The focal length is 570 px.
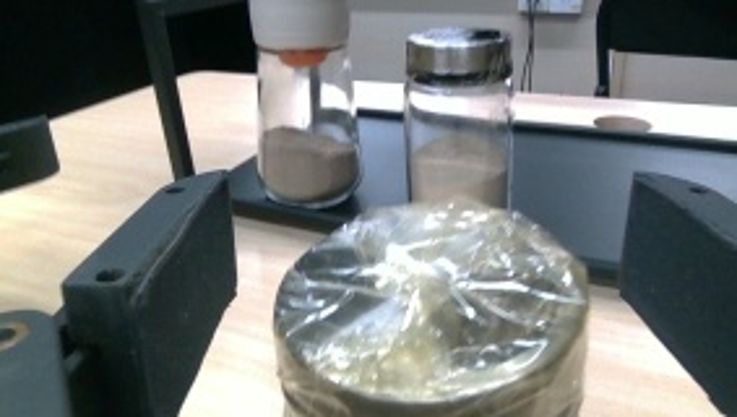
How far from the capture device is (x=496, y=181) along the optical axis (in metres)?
0.318

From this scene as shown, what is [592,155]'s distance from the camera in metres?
0.446

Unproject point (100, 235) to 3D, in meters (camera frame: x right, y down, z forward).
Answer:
(-0.175, 0.017, 0.374)

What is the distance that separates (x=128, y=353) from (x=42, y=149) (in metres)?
0.203

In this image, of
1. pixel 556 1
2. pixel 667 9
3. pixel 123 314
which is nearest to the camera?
pixel 123 314

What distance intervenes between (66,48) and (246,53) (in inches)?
19.97

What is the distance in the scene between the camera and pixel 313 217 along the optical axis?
1.183ft

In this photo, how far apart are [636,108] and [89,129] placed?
22.68 inches

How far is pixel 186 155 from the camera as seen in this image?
0.380m

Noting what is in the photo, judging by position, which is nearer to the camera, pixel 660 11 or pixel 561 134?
pixel 561 134

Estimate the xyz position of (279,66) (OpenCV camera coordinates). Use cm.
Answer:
(-5.1, -8.3, 32.7)

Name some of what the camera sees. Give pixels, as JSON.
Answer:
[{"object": "plastic-wrapped metal lid", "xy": [428, 340]}]

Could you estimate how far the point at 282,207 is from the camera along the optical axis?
37.2 centimetres

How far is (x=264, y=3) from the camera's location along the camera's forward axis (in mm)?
307

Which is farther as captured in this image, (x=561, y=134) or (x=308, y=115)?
(x=561, y=134)

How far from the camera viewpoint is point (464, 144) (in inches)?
11.95

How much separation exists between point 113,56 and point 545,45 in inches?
52.57

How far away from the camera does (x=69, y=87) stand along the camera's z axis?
1639 millimetres
